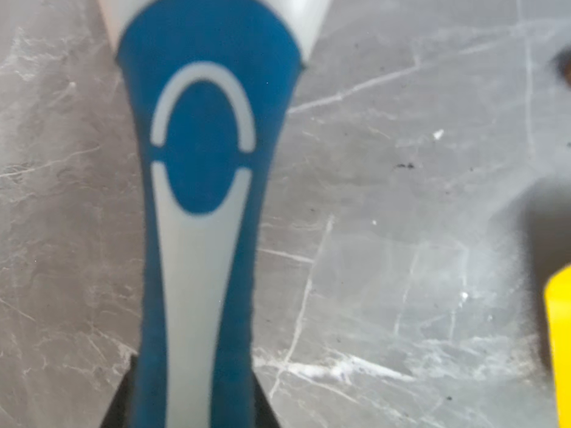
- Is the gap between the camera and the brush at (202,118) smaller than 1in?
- No
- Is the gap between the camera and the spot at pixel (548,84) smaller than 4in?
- No
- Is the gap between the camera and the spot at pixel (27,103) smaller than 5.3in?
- No
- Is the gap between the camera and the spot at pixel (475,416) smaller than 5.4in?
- No
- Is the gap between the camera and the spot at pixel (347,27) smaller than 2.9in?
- No
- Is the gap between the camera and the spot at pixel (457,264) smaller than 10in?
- Yes
